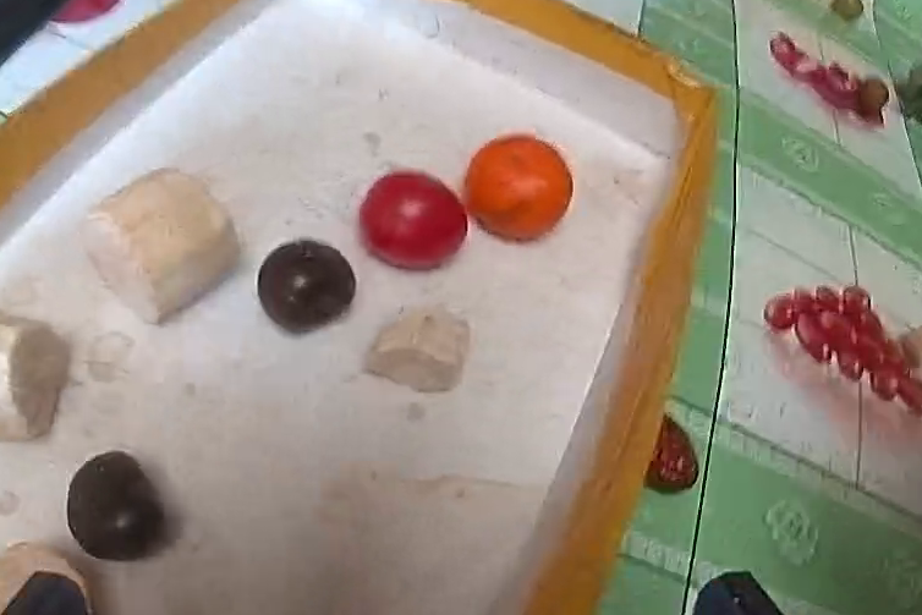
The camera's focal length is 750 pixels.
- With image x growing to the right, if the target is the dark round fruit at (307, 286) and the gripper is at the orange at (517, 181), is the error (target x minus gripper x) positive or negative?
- Negative.
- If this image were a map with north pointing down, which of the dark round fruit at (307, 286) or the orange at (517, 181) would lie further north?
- The dark round fruit.
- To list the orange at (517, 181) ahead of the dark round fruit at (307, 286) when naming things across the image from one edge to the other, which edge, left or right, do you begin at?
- Right.
